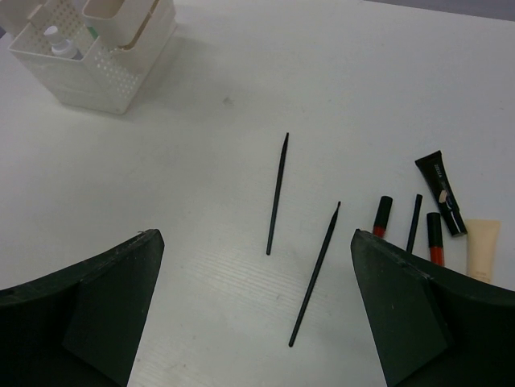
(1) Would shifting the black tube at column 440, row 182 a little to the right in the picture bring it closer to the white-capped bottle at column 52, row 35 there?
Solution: No.
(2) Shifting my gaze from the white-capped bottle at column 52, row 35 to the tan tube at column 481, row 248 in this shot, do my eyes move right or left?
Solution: Right.
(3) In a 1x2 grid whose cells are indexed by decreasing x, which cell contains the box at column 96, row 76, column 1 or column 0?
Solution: Column 1.
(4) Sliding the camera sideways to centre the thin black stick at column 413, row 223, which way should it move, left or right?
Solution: Right.
